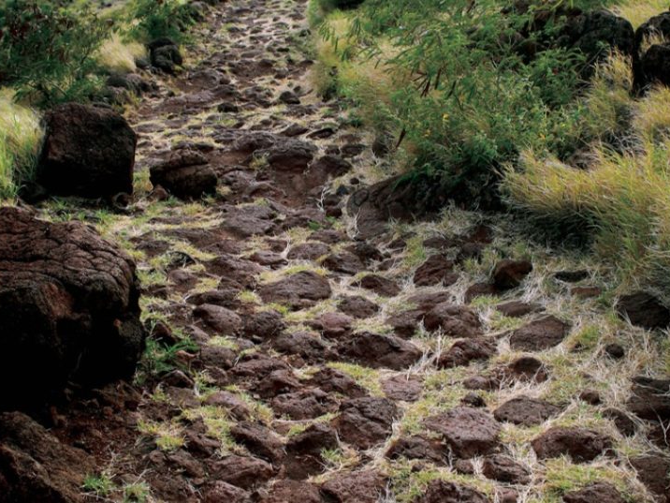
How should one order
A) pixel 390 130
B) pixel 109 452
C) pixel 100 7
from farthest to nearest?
pixel 100 7 > pixel 390 130 > pixel 109 452

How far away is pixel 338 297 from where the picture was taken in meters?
4.68

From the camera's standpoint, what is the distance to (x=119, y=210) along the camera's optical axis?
590cm

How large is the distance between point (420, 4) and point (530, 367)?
304cm

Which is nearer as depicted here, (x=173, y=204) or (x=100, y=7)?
(x=173, y=204)

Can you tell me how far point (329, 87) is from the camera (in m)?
8.35

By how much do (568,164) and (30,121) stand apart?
458cm

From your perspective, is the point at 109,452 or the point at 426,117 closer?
the point at 109,452

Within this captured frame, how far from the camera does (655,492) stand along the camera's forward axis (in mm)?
2832

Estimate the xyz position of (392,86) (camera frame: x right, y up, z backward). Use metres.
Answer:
(0.53, 1.53, -6.93)

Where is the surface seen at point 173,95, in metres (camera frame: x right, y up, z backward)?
(-1.98, 1.91, -9.05)

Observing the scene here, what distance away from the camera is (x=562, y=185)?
4.66m

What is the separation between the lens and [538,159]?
203 inches

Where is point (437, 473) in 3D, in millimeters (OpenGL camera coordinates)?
(415, -900, -3042)

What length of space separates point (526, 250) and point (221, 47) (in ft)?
24.6

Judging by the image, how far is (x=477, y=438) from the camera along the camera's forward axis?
3237mm

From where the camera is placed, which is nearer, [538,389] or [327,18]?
[538,389]

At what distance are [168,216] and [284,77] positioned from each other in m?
4.09

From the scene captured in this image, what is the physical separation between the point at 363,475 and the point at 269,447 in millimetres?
445

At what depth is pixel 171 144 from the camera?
7.44 m

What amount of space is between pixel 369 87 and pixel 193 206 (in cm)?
228

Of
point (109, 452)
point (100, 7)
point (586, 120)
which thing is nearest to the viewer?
point (109, 452)

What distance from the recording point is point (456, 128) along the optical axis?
219 inches
